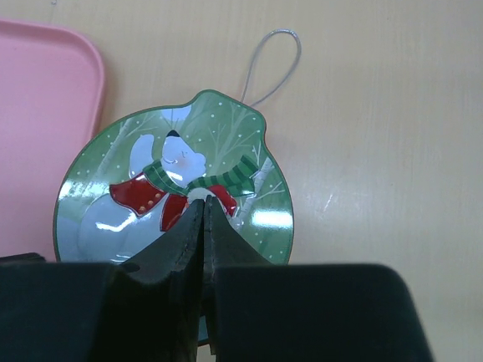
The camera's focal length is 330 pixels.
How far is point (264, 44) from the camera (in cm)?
21.1
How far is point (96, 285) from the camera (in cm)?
3.3
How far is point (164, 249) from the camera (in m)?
0.089
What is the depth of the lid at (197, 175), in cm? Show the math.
True size ≈ 10.2 cm
Opposite edges: (65, 174), (282, 177)
Size in the image = √((282 - 65)² + (177 - 174)²) = 217 px
Distance from the camera = focal length × true size / size in the image = 330 × 10.2 / 217 = 15.5 cm
